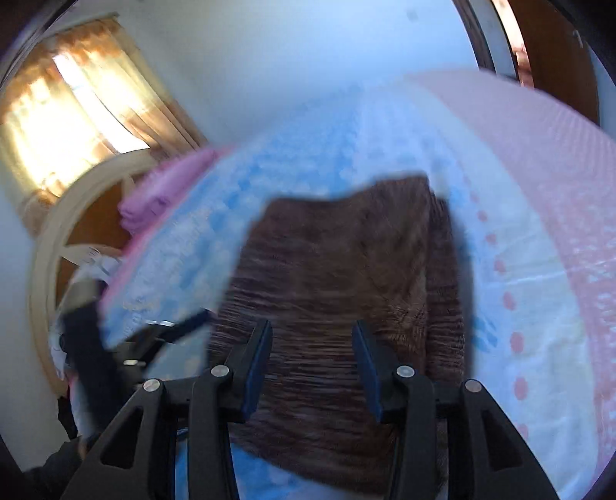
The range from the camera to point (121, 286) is 62.4cm.
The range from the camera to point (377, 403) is 6.7cm.
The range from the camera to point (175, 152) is 133.0cm.
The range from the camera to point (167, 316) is 35.6cm.
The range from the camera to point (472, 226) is 19.3cm.
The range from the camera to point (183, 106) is 146.7cm.
